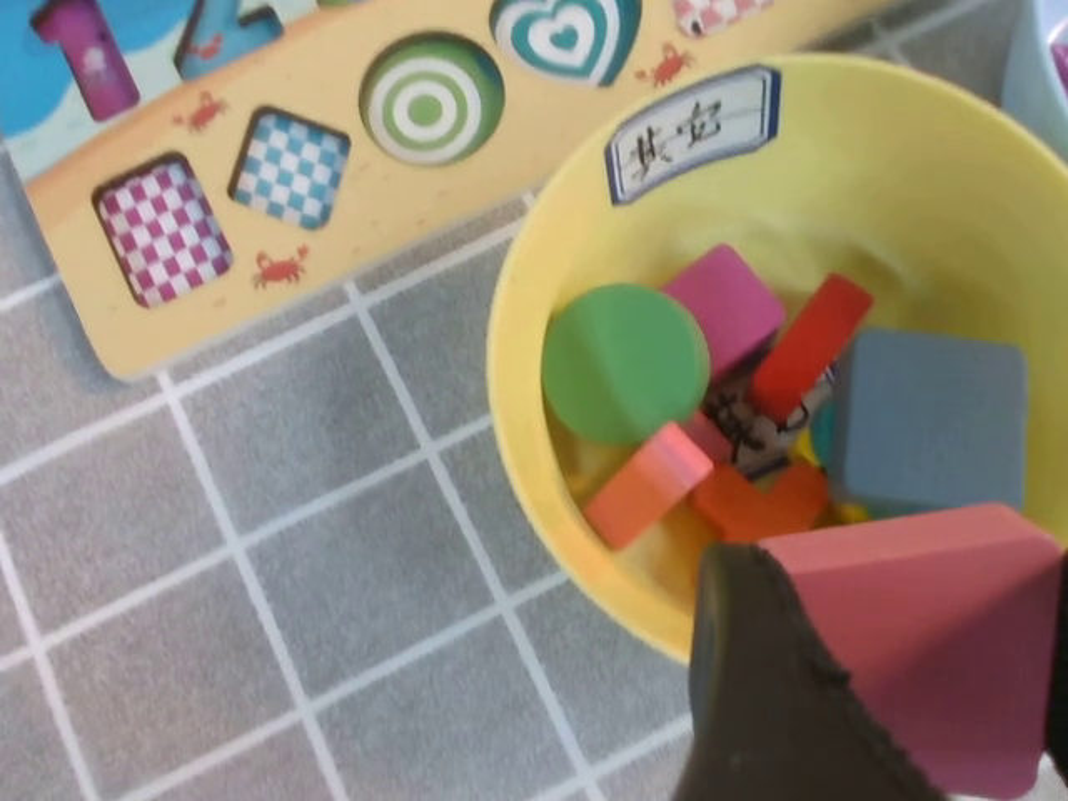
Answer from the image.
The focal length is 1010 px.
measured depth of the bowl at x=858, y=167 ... 0.210 meters
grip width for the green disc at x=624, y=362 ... 0.033 meters
